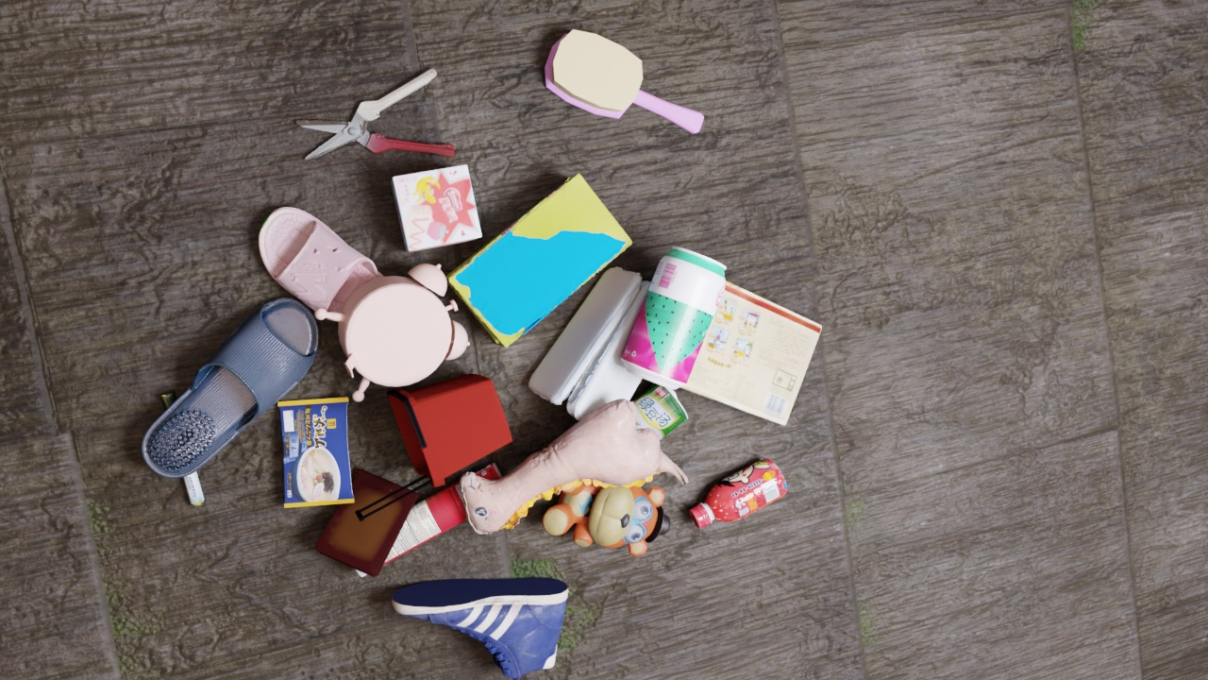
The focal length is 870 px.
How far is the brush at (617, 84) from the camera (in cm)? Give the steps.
Opposite edges: (548, 55), (703, 122)
Real size across the line of sight ≈ 22.6 cm
Size in pixels = √((703 − 548)² + (122 − 55)²) = 169 px
Depth = focal length × real size ÷ size in pixels = 870 × 22.6 ÷ 169 = 116.3 cm
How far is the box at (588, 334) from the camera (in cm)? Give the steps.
Opposite edges: (640, 274), (549, 402)
Real size across the line of sight ≈ 20.8 cm
Size in pixels = √((640 − 549)² + (402 − 274)²) = 157 px
Depth = focal length × real size ÷ size in pixels = 870 × 20.8 ÷ 157 = 115.3 cm
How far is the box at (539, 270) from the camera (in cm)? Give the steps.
Opposite edges: (473, 313), (606, 206)
Real size across the line of sight ≈ 22.2 cm
Size in pixels = √((606 − 473)² + (313 − 206)²) = 171 px
Depth = focal length × real size ÷ size in pixels = 870 × 22.2 ÷ 171 = 112.9 cm
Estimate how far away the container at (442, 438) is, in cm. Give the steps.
Opposite edges: (403, 388), (438, 487)
Real size across the line of sight ≈ 13.0 cm
Size in pixels = √((438 − 403)² + (487 − 388)²) = 105 px
Depth = focal length × real size ÷ size in pixels = 870 × 13.0 ÷ 105 = 107.7 cm
